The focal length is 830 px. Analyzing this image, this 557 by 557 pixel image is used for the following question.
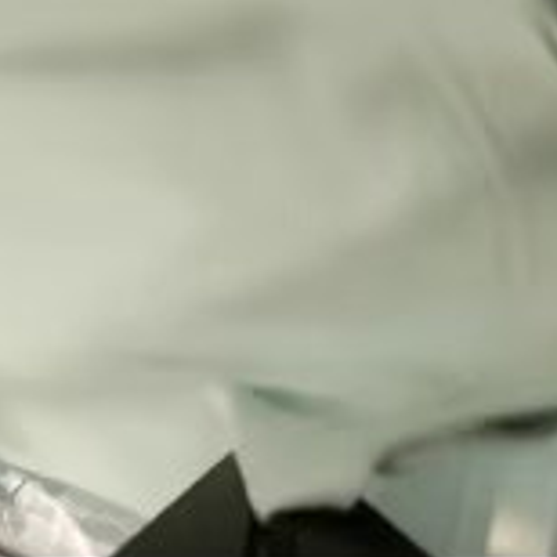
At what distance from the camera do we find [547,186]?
15.8 centimetres

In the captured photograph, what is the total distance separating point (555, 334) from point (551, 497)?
51mm

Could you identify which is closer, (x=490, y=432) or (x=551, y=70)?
(x=551, y=70)

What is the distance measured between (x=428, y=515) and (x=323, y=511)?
0.329 feet

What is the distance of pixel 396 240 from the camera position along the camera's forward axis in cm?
18.7

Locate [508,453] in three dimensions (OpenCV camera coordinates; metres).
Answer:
(0.057, 0.043, 0.205)

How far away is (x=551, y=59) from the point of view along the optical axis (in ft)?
0.469

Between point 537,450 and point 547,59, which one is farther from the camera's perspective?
point 537,450

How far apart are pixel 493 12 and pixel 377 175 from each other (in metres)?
0.045

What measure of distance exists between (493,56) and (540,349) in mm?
66

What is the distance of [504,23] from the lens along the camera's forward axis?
144 mm

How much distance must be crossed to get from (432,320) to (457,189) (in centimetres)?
3.7

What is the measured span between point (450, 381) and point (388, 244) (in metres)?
0.039

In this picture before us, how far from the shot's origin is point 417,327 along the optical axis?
198 millimetres

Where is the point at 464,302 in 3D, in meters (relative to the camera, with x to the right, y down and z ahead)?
(0.042, 0.005, 0.186)

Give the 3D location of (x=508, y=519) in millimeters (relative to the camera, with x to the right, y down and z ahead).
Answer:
(60, 63, 218)

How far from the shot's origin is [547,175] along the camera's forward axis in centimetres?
15.6

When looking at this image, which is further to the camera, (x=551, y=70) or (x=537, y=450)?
(x=537, y=450)

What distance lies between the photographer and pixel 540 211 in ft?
0.531

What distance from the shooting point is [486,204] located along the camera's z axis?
0.168 meters

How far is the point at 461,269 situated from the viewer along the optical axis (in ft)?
0.595
